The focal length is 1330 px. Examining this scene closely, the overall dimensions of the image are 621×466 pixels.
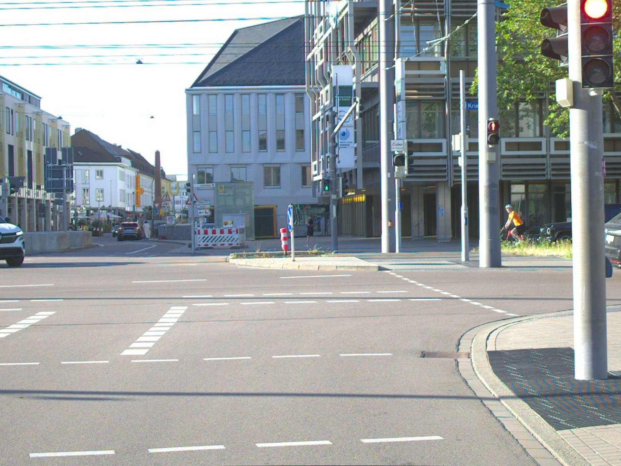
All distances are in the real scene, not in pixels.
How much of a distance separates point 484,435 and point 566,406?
4.56ft

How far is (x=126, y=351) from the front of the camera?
14.0 meters

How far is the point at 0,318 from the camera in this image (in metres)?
18.5

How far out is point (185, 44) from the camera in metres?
34.2

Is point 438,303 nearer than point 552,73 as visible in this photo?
Yes

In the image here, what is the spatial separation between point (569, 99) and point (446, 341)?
54352 mm

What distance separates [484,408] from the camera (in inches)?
404

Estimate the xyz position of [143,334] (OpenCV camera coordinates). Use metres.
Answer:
(-2.00, 1.21, 15.91)

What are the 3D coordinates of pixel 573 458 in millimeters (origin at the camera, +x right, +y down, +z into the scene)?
(1601, 1361, 8070)

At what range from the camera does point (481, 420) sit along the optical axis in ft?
31.1

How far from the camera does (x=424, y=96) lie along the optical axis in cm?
6550

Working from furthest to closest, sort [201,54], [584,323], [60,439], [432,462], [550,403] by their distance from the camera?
[201,54] → [584,323] → [550,403] → [60,439] → [432,462]

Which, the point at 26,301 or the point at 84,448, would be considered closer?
the point at 84,448

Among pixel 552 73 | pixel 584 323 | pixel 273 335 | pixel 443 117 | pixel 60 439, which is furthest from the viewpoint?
pixel 443 117

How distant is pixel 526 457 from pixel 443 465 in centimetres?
59

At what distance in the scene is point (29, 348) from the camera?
47.6 ft

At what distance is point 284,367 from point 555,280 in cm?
1370

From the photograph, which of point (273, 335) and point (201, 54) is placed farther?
point (201, 54)

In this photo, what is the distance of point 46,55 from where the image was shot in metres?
36.6

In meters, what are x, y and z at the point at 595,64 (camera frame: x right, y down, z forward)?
(12.44, -7.32, 57.97)

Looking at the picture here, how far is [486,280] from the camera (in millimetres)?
25403

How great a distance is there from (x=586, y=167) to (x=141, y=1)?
38123 millimetres

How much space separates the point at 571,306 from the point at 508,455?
40.3ft
